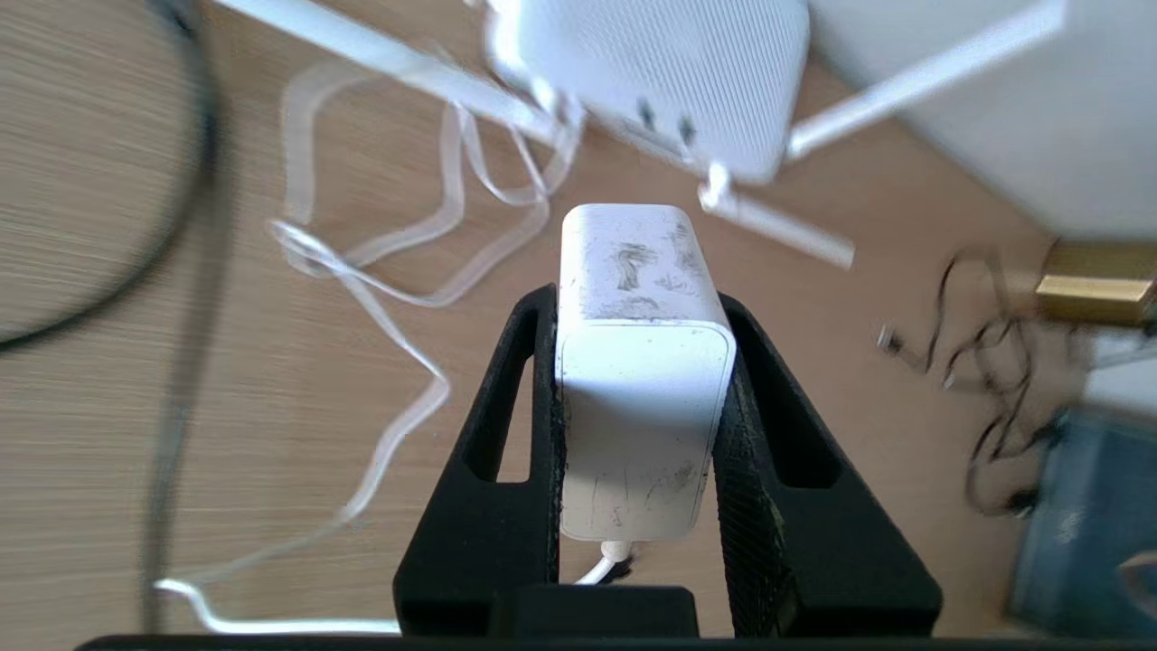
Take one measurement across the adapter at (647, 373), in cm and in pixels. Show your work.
Real size ~ 2.9 cm
Edge pixels: (555, 373), (732, 373)
Apparent size = 732 - 555 = 177 px
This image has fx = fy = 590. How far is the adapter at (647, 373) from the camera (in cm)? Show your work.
Distance = focal length * real size / apparent size = 590 * 2.9 / 177 = 9.7 cm
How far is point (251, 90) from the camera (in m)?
0.248
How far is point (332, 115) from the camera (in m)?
0.267
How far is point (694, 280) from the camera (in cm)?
10.2
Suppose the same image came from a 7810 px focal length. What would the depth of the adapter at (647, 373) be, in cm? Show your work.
Distance = focal length * real size / apparent size = 7810 * 2.9 / 177 = 128.0 cm
